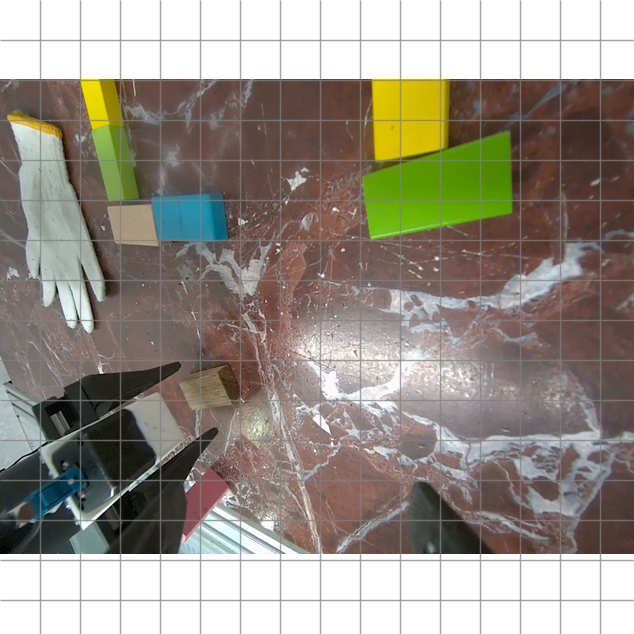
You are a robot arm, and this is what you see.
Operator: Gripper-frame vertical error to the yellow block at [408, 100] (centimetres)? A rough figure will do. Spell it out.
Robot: Up eleven centimetres.
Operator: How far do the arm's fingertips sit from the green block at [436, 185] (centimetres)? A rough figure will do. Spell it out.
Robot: Thirteen centimetres.
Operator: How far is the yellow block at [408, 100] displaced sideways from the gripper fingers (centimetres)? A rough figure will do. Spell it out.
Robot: Right five centimetres.
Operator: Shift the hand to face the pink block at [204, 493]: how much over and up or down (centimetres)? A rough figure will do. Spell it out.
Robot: Left ten centimetres, then down twenty-one centimetres.
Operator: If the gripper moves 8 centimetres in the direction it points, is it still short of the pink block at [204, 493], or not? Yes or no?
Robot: Yes.
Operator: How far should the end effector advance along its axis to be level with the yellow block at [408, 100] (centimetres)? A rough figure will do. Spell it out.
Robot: Ten centimetres.
